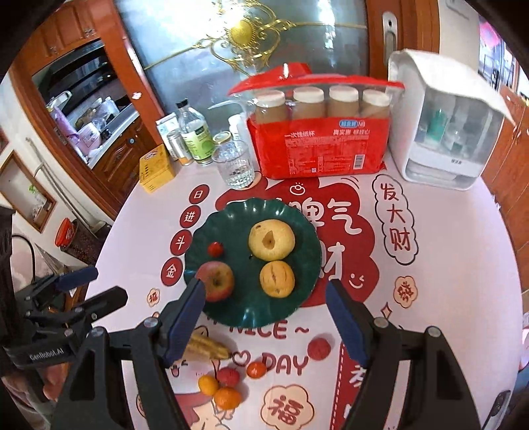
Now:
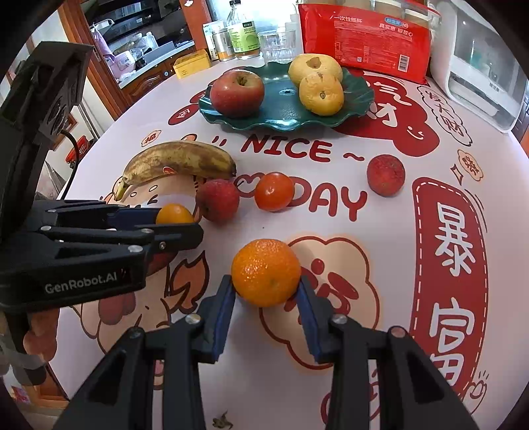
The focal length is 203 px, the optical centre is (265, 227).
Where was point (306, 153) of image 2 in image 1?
[271, 332]
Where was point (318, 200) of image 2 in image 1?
[280, 366]
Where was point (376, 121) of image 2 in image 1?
[323, 280]
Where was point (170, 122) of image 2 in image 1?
[164, 281]
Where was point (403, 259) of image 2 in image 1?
[327, 389]
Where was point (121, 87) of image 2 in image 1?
[91, 167]
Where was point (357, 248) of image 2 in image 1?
[302, 388]
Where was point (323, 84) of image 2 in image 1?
[276, 286]
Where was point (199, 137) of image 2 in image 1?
hidden
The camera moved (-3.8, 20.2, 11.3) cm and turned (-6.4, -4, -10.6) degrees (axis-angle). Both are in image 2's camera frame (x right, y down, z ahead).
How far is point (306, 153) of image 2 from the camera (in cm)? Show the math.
In image 1: (271, 332)
Lens distortion: too large to triangulate
Depth by eye: about 18.5 cm
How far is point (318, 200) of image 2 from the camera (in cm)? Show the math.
In image 1: (280, 366)
Lens distortion: too large to triangulate
Depth by eye: about 15.7 cm
